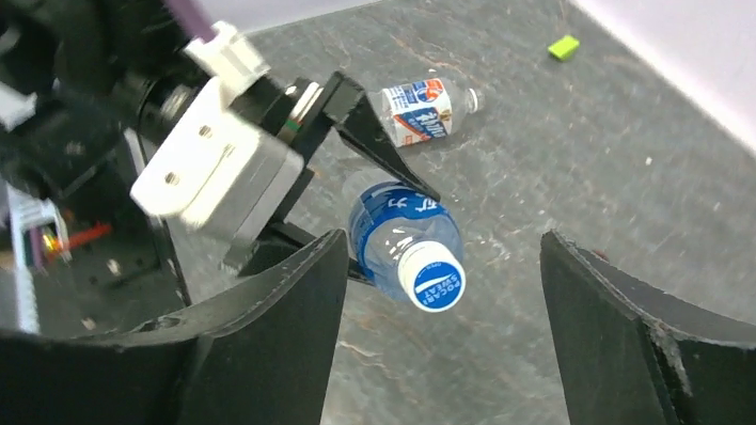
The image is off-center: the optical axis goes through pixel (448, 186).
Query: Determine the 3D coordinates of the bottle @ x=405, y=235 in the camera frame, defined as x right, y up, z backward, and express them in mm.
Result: (-24, -27, -256)
